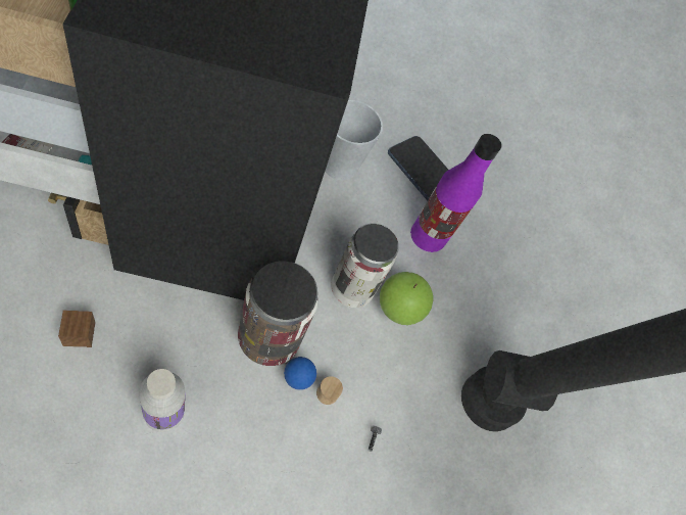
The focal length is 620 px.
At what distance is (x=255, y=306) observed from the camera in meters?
0.70

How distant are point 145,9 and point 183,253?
333 millimetres

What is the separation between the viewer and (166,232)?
733mm

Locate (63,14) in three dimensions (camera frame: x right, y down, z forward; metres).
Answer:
(-0.282, -0.245, 0.616)

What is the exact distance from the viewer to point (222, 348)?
820 millimetres

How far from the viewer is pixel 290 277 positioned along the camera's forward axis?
2.380 ft

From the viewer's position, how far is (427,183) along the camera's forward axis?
1.03 m

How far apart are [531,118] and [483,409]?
1.972ft

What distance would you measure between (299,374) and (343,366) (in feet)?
0.28

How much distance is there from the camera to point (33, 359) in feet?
2.49

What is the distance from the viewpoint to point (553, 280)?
1.00m

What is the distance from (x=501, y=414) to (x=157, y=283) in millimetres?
497

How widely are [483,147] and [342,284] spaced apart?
10.17 inches

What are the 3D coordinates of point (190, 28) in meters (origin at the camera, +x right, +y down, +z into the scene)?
(-0.127, -0.191, 0.510)

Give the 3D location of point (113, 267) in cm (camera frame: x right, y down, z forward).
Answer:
(-31.2, 1.4, 83.2)

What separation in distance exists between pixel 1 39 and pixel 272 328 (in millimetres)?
393

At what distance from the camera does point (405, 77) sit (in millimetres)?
1150

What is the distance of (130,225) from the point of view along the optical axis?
2.398 feet
